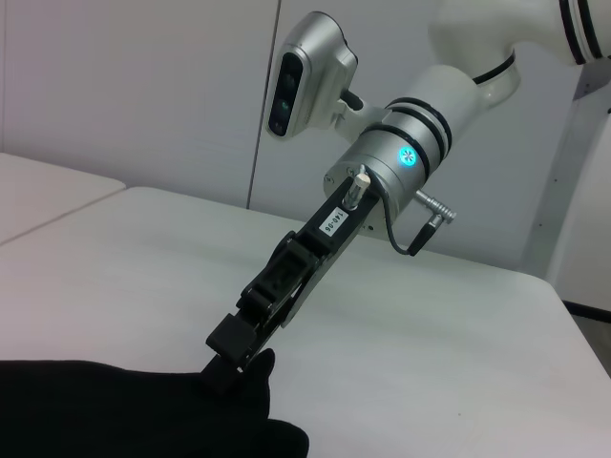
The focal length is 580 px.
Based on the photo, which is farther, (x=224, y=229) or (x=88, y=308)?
(x=224, y=229)

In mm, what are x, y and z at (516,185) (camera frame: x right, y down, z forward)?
(296, -64, 801)

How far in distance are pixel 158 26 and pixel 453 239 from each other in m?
0.505

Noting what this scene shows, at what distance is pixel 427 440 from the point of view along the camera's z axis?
0.397 metres

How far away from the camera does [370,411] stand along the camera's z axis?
0.417 meters

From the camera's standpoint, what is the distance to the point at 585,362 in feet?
1.825

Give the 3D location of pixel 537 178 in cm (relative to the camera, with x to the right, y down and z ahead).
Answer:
(32.3, -7.3, 79.5)

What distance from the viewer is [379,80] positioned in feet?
2.566

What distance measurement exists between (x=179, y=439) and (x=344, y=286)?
330mm

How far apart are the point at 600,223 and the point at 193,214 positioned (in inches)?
63.51

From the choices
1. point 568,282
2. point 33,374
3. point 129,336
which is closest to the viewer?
point 33,374

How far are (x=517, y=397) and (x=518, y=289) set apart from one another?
0.268 meters

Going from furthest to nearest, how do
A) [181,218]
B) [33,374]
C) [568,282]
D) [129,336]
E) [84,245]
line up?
[568,282] → [181,218] → [84,245] → [129,336] → [33,374]

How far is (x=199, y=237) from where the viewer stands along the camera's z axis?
690mm

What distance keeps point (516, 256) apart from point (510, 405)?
40.6 centimetres

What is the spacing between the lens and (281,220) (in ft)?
2.657

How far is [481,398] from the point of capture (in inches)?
18.15

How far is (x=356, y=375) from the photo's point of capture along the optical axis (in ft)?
1.505

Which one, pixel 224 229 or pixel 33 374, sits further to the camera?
pixel 224 229

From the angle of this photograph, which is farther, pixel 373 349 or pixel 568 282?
pixel 568 282

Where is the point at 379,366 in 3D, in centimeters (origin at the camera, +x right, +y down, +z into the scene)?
(6.6, 11.0, 47.8)

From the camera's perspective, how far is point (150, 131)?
0.846 metres

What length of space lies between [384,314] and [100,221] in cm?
34.4
